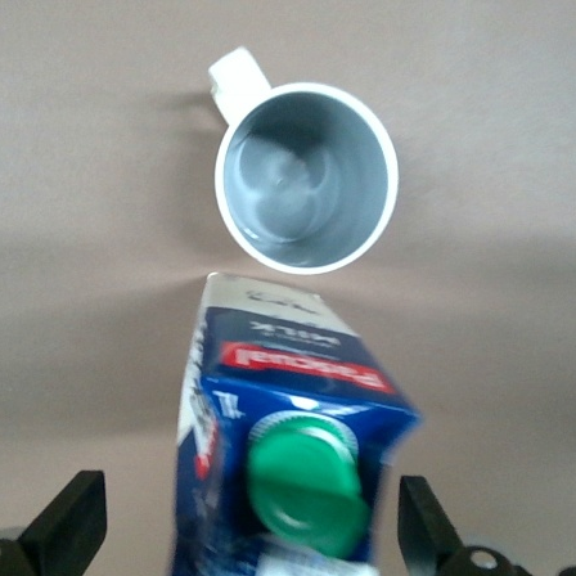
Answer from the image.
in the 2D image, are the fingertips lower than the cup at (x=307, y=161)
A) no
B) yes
B)
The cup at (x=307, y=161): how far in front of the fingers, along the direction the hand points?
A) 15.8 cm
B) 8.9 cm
A)
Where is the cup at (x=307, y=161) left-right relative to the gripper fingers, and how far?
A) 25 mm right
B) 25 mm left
A)
